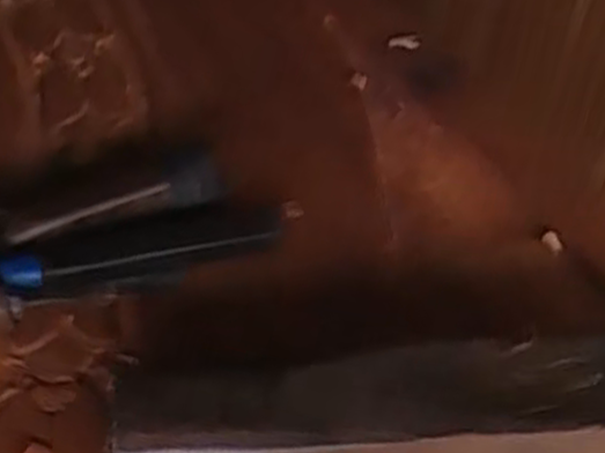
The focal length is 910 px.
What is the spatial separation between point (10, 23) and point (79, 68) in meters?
0.090

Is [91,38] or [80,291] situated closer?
[80,291]

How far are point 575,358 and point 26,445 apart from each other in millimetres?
247

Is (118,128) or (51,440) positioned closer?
(51,440)

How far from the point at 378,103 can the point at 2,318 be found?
27.3 cm

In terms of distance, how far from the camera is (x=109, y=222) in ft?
1.620

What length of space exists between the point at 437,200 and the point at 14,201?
239 mm

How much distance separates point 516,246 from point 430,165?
0.230 feet

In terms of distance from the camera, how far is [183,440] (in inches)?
14.13

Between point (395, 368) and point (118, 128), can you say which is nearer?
point (395, 368)

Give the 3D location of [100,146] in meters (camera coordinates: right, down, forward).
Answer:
(-0.126, -0.050, 0.564)

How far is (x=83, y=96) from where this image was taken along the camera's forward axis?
0.595 m

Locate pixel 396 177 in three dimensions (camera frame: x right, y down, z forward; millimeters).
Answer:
(55, -29, 540)

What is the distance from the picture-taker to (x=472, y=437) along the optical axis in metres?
0.357

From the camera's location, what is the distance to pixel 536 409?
0.368 meters

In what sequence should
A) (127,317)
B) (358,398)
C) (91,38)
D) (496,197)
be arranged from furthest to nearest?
(91,38), (496,197), (127,317), (358,398)

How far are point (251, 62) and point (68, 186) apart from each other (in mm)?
253

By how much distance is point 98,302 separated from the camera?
46.6cm

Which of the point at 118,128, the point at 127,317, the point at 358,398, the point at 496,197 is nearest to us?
the point at 358,398

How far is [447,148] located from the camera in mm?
555

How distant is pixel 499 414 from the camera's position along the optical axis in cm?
36.6

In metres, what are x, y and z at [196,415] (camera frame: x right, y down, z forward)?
(-0.043, 0.077, 0.367)

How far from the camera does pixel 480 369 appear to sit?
1.274ft
